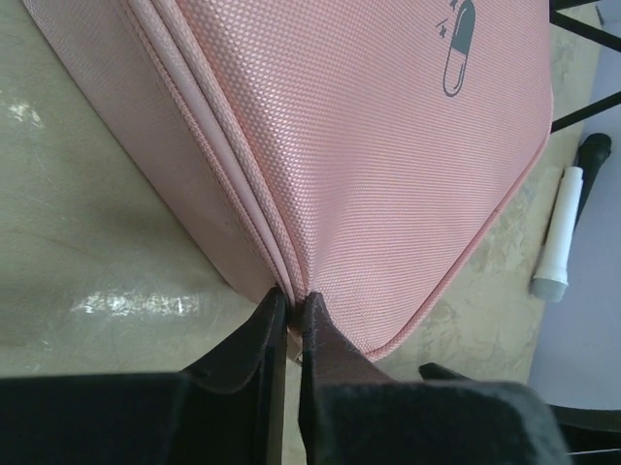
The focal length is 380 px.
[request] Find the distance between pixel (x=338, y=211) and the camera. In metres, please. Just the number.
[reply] 0.133
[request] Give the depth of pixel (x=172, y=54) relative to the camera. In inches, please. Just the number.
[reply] 3.5
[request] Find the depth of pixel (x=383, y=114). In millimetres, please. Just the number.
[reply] 143
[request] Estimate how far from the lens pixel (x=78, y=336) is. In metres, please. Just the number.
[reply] 0.166
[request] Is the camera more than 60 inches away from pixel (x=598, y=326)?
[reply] no
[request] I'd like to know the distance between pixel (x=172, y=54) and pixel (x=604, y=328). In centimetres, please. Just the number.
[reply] 80.8
